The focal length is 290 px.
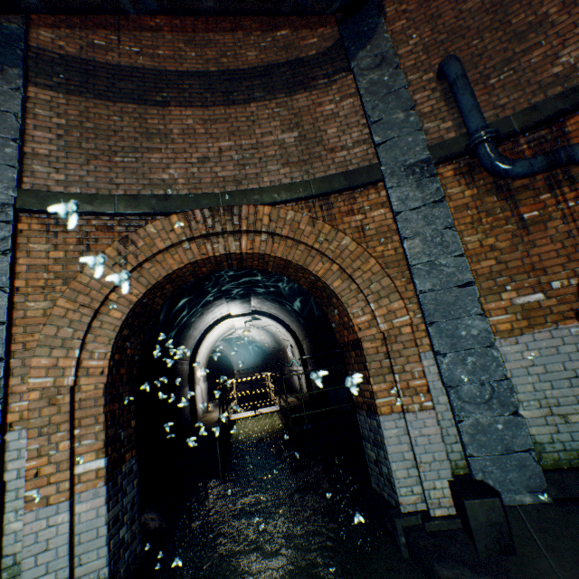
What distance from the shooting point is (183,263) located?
407 centimetres

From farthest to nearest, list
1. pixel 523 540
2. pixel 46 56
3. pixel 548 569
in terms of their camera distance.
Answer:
pixel 46 56 > pixel 523 540 > pixel 548 569

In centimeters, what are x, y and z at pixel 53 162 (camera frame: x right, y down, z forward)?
(-318, -171, 390)

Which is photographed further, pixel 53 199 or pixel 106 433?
pixel 53 199

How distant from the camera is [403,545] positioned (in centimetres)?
329

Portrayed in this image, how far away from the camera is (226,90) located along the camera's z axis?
16.3ft

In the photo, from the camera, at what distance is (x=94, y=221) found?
3.88 meters

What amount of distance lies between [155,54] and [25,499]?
6.41 metres

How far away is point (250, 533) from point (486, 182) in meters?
6.37

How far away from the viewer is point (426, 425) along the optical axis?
3.48 m

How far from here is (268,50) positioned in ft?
17.0

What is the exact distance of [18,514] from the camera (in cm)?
282

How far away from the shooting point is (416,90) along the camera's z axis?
447 centimetres

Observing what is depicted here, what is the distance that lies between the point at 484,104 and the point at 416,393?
13.4 feet

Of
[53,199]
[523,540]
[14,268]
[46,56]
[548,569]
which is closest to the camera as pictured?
[548,569]

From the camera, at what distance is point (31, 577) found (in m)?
2.66

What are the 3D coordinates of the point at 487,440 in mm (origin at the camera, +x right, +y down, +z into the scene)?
(2220, 1692, 3252)

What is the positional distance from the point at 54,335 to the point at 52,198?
5.79 feet

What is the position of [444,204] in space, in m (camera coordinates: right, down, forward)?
(2.07, -1.14, 3.87)

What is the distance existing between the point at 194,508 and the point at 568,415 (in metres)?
6.12

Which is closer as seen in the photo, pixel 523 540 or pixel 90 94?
pixel 523 540

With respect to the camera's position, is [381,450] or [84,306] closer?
[84,306]

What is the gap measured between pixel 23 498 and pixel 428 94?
7.09 metres
